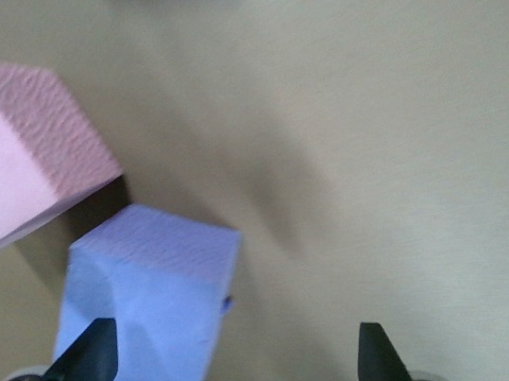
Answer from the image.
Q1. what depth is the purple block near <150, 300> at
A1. The purple block near <150, 300> sits about 6.2 inches away.

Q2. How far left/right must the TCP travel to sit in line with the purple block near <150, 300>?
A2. About 1.3 inches left.

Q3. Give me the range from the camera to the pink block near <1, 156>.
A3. That's 5.8 inches.

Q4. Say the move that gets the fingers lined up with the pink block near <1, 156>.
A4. 3.4 inches left and 2.9 inches up, roughly.

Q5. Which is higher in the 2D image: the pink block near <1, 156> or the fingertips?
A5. In the 2D image, the pink block near <1, 156> appears higher than the fingertips.

